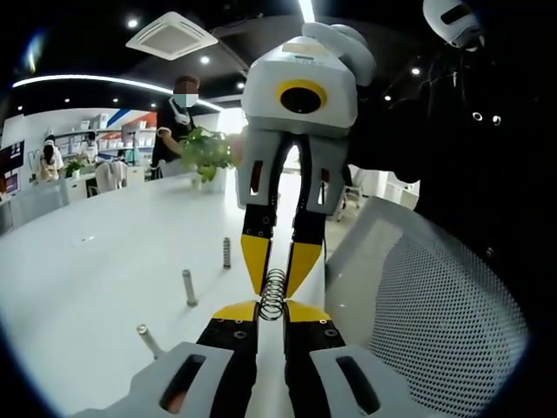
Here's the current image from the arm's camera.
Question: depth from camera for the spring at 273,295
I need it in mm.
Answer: Depth: 126 mm.

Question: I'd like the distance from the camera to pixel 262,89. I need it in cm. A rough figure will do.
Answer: Around 9 cm.

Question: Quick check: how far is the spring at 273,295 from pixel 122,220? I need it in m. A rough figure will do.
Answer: Close to 0.59 m.

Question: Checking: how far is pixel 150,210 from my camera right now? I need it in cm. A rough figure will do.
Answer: Roughly 56 cm from the viewpoint.

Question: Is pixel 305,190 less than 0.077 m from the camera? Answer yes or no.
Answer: No

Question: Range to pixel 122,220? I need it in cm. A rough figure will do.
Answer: Roughly 44 cm.

